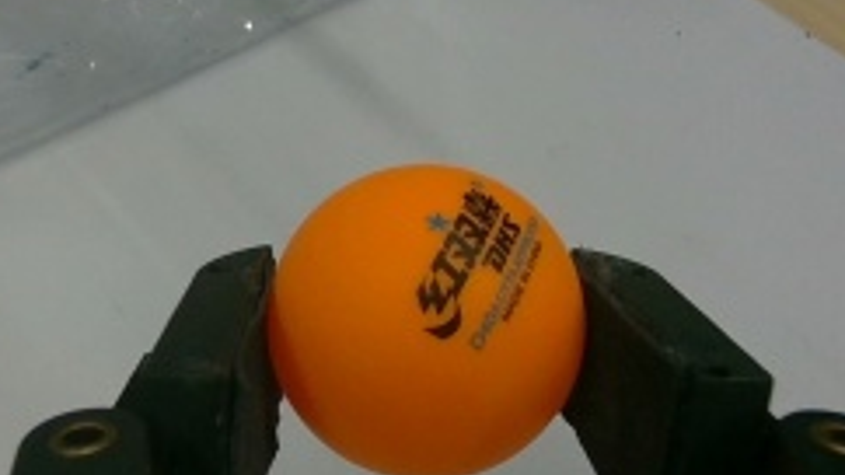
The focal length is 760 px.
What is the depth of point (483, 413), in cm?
8.0
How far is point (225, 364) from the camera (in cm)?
7.1
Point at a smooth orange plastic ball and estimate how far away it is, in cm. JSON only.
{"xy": [424, 323], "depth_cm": 7.8}
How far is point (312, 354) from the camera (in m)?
0.083
